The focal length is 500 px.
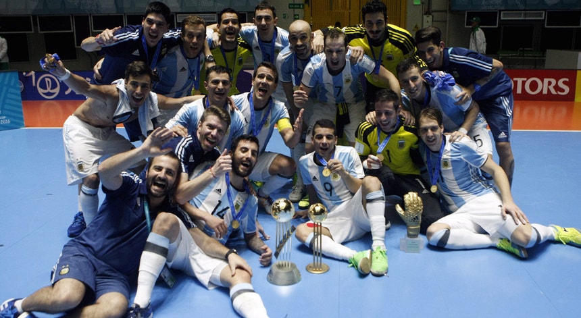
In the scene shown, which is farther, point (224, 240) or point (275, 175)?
point (275, 175)

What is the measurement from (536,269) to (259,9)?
414cm

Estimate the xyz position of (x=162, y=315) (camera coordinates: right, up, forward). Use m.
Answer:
(-0.89, -1.09, 3.50)

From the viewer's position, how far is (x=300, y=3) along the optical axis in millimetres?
18094

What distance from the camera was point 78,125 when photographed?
482 cm

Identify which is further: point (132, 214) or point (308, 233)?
point (308, 233)

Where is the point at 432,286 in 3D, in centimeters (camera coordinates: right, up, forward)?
(109, -98, 387)

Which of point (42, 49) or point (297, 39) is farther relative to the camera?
point (42, 49)

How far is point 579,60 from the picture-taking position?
47.6 feet

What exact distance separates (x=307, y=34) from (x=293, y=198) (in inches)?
74.5

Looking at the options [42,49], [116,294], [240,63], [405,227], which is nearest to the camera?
[116,294]

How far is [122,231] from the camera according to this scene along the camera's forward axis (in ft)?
12.0

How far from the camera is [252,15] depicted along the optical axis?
17.3 meters

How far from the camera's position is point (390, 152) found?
517 cm

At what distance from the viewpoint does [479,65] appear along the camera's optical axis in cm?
537

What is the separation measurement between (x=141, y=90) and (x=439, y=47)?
3.07 meters

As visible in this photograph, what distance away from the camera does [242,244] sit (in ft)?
15.5

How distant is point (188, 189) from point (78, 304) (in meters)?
1.17

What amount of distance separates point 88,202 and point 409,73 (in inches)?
131

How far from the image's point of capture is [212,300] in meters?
3.69

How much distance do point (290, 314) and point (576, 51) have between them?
15.0 metres

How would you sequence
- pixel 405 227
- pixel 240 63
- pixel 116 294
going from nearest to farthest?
1. pixel 116 294
2. pixel 405 227
3. pixel 240 63

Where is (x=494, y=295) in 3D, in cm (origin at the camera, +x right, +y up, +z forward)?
(150, -101, 371)
